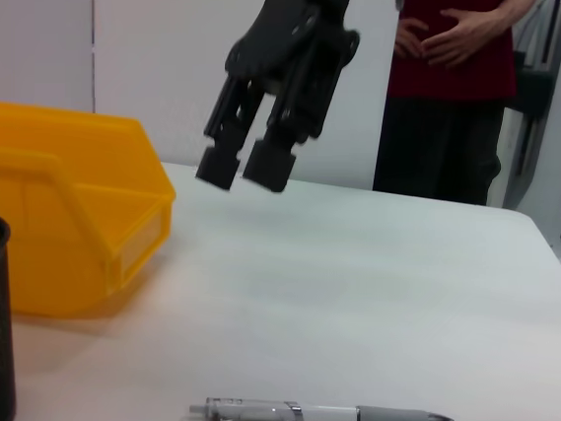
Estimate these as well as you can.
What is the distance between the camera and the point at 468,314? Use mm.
488 millimetres
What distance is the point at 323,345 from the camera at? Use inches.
16.6 inches
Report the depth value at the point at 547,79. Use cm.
188.0 centimetres
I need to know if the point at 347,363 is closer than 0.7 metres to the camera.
Yep
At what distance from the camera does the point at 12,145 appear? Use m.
0.497 metres
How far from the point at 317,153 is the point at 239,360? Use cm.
47.1 centimetres
